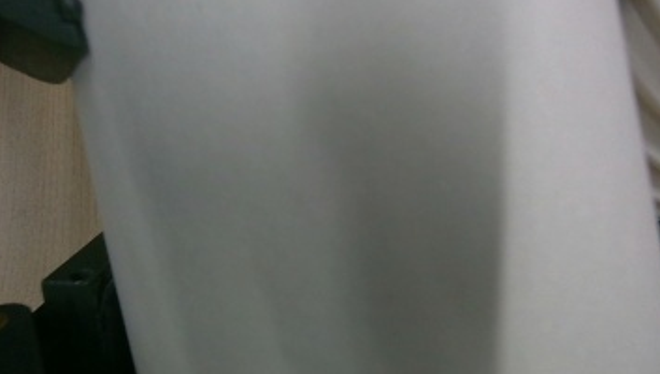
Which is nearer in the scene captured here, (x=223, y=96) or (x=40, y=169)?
(x=223, y=96)

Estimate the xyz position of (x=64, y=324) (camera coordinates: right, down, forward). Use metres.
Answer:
(-0.041, 0.021, 0.062)

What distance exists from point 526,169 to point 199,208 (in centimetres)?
4.5

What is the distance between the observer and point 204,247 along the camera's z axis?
0.057 metres

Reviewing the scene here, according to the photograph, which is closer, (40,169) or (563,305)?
(563,305)

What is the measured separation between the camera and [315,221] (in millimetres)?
55

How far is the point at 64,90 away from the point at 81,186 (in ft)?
0.129

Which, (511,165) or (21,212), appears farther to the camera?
(21,212)

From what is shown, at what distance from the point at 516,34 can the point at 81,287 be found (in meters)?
0.071

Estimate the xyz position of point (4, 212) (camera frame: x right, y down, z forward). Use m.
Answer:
(-0.106, 0.008, 0.132)

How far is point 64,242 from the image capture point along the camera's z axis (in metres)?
0.133

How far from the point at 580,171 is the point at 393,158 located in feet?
0.085

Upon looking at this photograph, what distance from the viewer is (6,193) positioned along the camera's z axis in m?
0.134

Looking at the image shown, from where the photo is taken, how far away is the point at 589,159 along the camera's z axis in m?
0.055

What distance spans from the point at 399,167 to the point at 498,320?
25mm

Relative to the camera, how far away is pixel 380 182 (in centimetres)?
5.4

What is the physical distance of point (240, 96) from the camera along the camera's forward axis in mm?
54

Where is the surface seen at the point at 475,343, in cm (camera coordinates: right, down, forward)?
(2.0, 2.1, 5.5)

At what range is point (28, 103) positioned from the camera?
14.6cm

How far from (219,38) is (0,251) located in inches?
4.84

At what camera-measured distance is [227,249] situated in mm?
56
